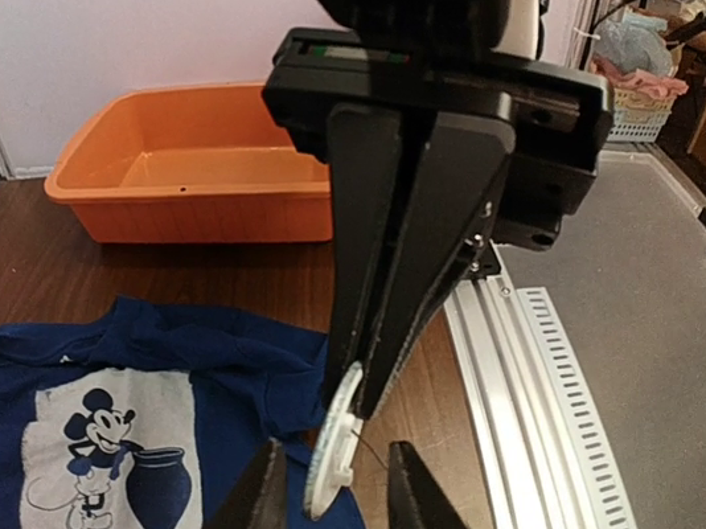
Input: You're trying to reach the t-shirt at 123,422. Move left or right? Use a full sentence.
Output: To center on the t-shirt at 123,422, the arm must translate left.
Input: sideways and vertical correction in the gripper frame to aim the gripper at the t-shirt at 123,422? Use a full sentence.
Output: The in-plane displacement from the gripper axis to the t-shirt at 123,422 amounts to 188 mm to the left and 208 mm down.
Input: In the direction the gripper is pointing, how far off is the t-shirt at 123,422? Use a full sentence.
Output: The fingertips would draw even with the t-shirt at 123,422 after a forward move of 175 mm.
